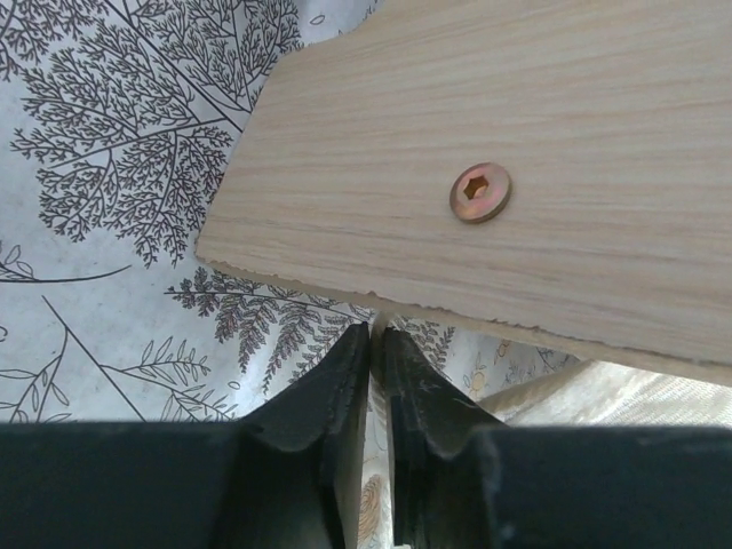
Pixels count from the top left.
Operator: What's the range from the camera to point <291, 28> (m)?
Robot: 0.171 m
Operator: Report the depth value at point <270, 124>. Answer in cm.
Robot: 15.0 cm
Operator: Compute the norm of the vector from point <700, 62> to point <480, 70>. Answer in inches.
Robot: 1.6 in
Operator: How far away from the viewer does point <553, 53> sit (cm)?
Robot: 8.9 cm
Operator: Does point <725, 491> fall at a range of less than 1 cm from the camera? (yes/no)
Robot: no
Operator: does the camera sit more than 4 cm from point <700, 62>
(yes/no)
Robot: yes
